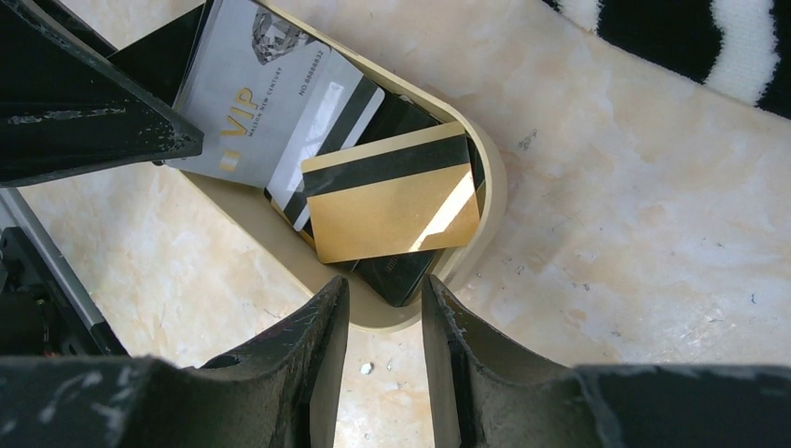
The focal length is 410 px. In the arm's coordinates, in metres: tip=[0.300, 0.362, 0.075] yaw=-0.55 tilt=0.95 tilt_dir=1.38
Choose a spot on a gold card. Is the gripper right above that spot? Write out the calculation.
Gold card: pixel (391, 187)
Spot straight below the gripper: (438, 267)
Error right in the picture ≈ -0.015 m
Error up in the picture ≈ 0.039 m
Picture right, in the arm's axes = (cos(yaw), sin(yaw)) = (cos(-0.55), sin(-0.55)) = (0.853, -0.523)
Picture up, in the arm's axes = (-sin(yaw), cos(yaw)) = (0.523, 0.853)
Move = error right · picture right + error up · picture up = -0.015 · (0.853, -0.523) + 0.039 · (0.523, 0.853) = (0.008, 0.041) m
New position = tip + move = (0.300, 0.362) + (0.008, 0.041) = (0.308, 0.403) m
Length of the move = √(0.008² + 0.041²) = 0.042 m
Lined up (within 0.02 m)? 0.042 ≥ 0.02, so no
